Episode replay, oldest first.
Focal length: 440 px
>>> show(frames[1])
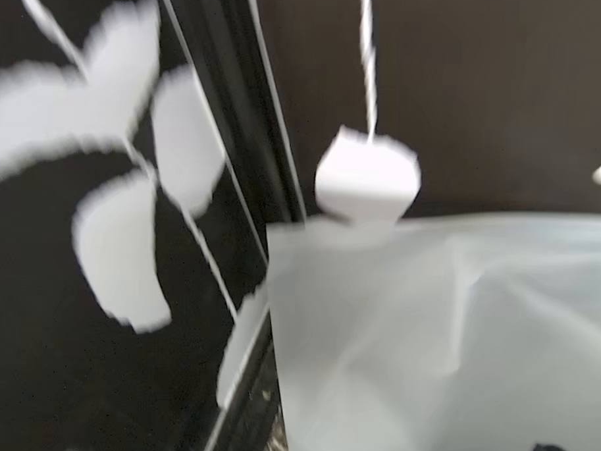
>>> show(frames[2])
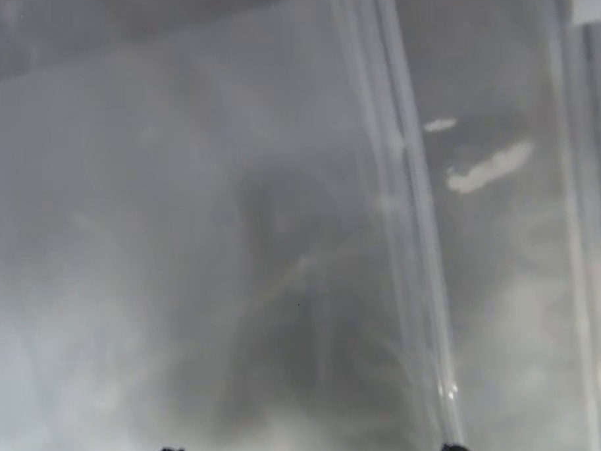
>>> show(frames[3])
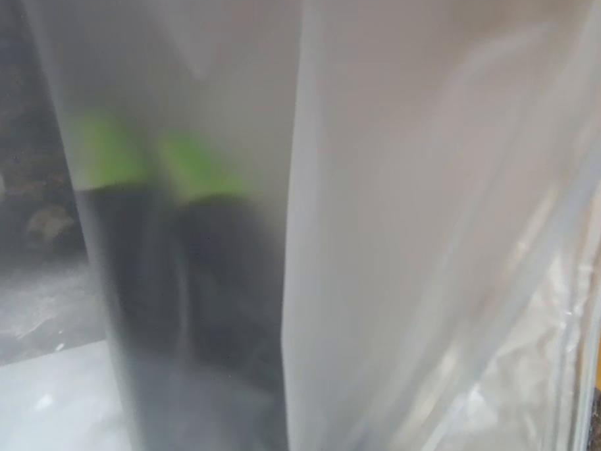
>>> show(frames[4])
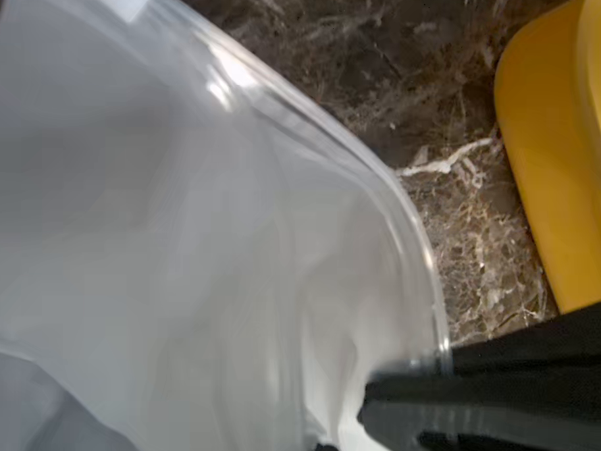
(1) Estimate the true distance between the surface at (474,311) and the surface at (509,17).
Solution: 17.4 centimetres.
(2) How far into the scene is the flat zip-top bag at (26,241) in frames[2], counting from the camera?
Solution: 12.2 centimetres.
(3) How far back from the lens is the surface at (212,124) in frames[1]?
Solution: 28.2 centimetres.
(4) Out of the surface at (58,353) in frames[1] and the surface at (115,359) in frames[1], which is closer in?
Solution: The surface at (58,353) in frames[1].
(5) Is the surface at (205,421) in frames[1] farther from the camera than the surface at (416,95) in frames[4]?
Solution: Yes.
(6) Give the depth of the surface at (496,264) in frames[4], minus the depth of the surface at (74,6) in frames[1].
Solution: 9.7 centimetres.
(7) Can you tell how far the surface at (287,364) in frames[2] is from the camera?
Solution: 11.1 centimetres.
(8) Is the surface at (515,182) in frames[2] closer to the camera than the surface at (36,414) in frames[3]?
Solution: Yes.
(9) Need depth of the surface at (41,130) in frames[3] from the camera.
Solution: 15.6 centimetres.
